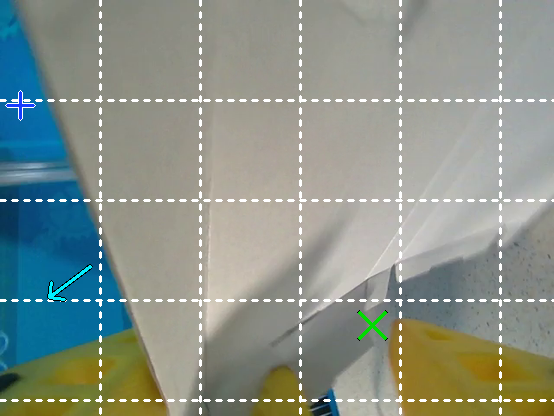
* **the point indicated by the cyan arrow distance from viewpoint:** 70.1 cm
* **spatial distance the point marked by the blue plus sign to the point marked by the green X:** 75.1 cm
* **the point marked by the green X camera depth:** 56.0 cm
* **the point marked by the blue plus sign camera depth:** 62.8 cm
